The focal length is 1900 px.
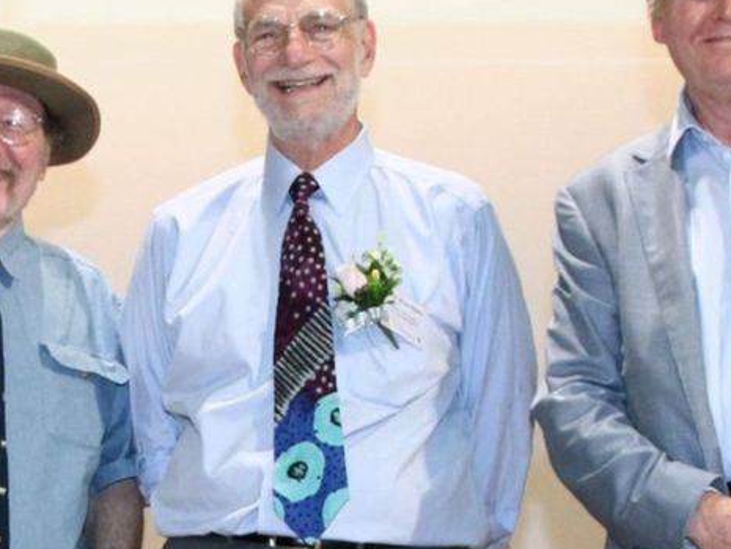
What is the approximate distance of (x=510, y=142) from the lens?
15.4 ft

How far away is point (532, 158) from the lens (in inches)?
185

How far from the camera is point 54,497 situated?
11.1 feet

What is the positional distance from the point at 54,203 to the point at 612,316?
74.0 inches

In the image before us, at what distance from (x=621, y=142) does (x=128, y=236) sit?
124 centimetres

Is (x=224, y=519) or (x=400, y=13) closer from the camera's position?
(x=224, y=519)

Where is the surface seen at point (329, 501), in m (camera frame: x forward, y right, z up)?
(3.26, -0.06, -0.39)

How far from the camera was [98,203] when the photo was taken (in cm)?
470

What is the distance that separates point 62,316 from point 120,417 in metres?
0.22

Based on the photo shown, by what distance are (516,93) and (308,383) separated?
1.57 meters

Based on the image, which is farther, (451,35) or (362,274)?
(451,35)

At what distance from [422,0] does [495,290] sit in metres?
1.43

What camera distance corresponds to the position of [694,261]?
126 inches

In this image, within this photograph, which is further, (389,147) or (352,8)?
(389,147)

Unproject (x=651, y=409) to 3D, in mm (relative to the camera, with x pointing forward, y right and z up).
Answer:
(3170, 476, -225)

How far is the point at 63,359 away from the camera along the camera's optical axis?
3.49 m

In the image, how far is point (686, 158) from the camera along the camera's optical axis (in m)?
3.33

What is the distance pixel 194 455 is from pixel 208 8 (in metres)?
1.64

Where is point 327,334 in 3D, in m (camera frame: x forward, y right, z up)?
(3.39, -0.07, -0.11)

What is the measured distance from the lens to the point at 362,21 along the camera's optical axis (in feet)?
11.7

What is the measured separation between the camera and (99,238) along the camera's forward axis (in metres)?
4.69
